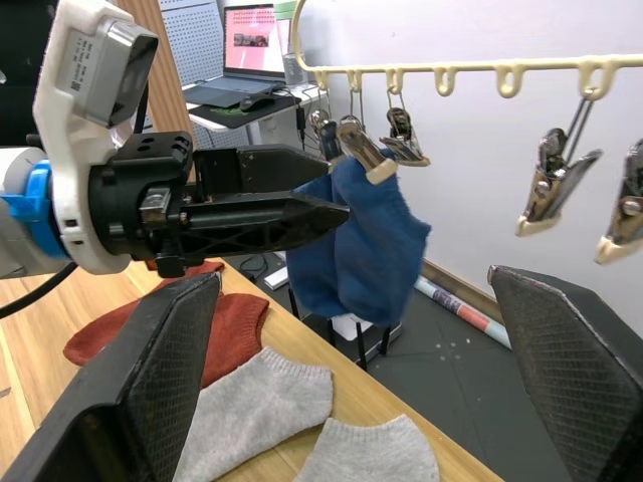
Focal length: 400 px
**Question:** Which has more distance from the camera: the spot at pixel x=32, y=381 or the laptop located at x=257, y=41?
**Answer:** laptop located at x=257, y=41

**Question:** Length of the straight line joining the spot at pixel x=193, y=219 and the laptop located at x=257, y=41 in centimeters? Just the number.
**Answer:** 127.4

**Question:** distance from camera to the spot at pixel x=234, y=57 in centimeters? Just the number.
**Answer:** 133.8

